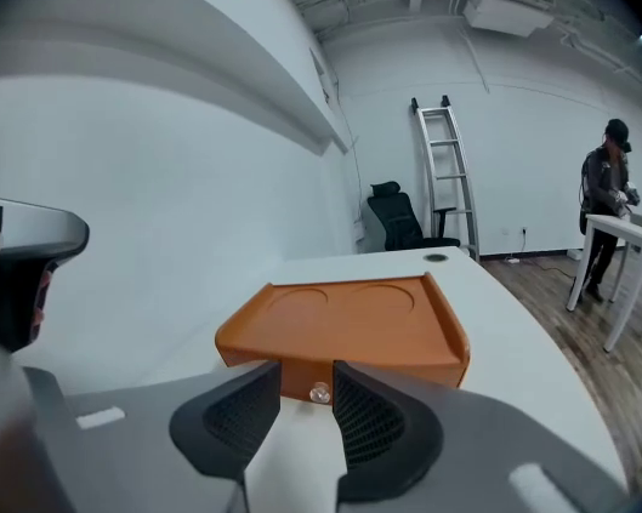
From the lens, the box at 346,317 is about 19cm away.
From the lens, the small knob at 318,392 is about 15cm away.
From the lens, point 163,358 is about 24cm away.
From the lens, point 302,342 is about 16cm away.
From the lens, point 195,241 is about 35cm away.
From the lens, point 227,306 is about 41cm away.
